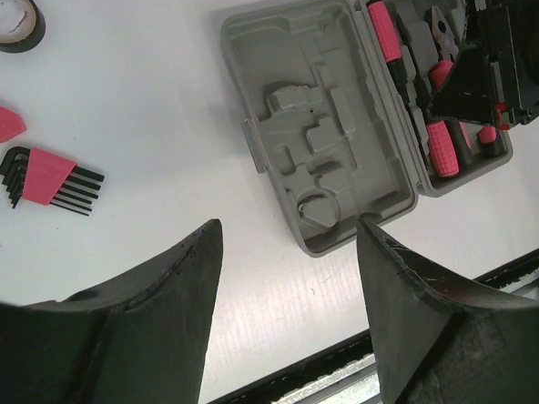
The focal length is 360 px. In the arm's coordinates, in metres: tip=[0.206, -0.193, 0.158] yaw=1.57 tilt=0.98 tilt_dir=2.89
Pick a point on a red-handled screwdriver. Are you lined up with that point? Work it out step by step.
Red-handled screwdriver: at (442, 151)
Spot straight below the gripper: (229, 219)
Error right in the image ≈ 0.195 m
Error up in the image ≈ 0.060 m
Image right, in the arm's axes = (cos(yaw), sin(yaw)) = (cos(1.57), sin(1.57)) = (0.001, 1.000)
Image up, in the arm's axes = (-sin(yaw), cos(yaw)) = (-1.000, 0.001)
Move = error right · image right + error up · image up = 0.195 · (0.001, 1.000) + 0.060 · (-1.000, 0.001) = (-0.060, 0.195) m
Target = tip + move = (0.206, -0.193) + (-0.060, 0.195) = (0.146, 0.002) m
Distance to move = √((-0.060)² + 0.195²) = 0.204 m
Lined up (within 0.02 m)? 0.204 ≥ 0.02, so no
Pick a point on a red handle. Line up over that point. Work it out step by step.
Red handle: at (383, 25)
Spot straight below the gripper: (229, 219)
Error right in the image ≈ 0.132 m
Error up in the image ≈ 0.170 m
Image right, in the arm's axes = (cos(yaw), sin(yaw)) = (cos(1.57), sin(1.57)) = (0.001, 1.000)
Image up, in the arm's axes = (-sin(yaw), cos(yaw)) = (-1.000, 0.001)
Move = error right · image right + error up · image up = 0.132 · (0.001, 1.000) + 0.170 · (-1.000, 0.001) = (-0.170, 0.132) m
Target = tip + move = (0.206, -0.193) + (-0.170, 0.132) = (0.036, -0.061) m
Distance to move = √((-0.170)² + 0.132²) = 0.215 m
Already lined up (within 0.02 m)? 0.215 ≥ 0.02, so no
